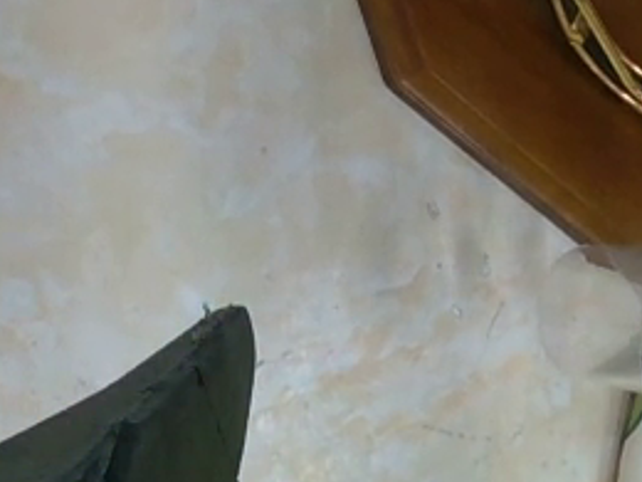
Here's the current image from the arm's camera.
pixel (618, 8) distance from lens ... 44.5 cm
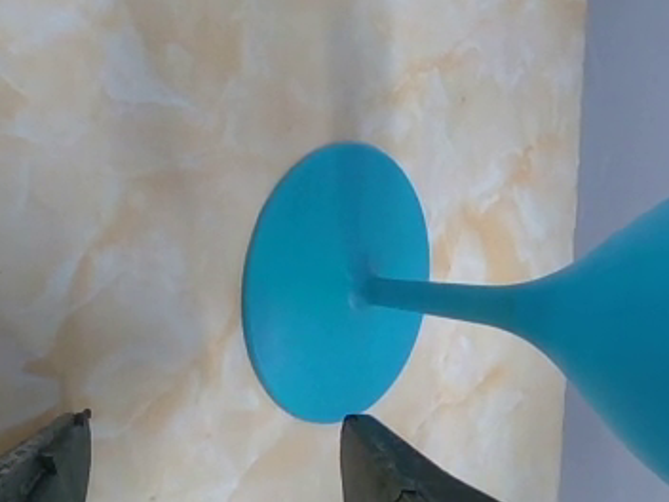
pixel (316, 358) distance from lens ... 19.6 cm
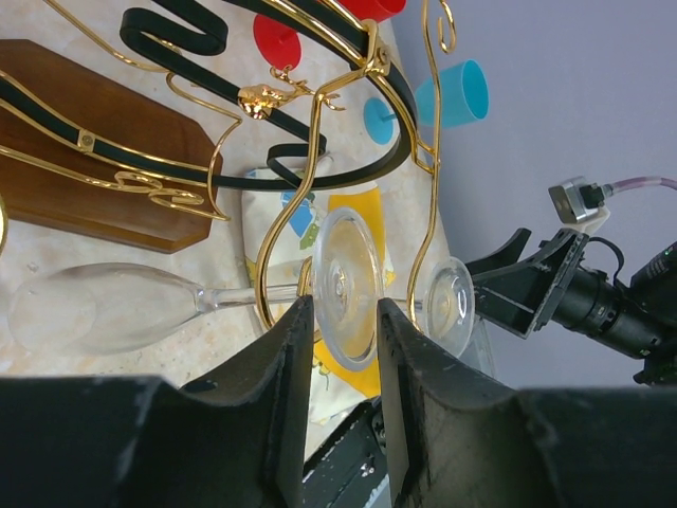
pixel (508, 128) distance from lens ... 71.1 cm
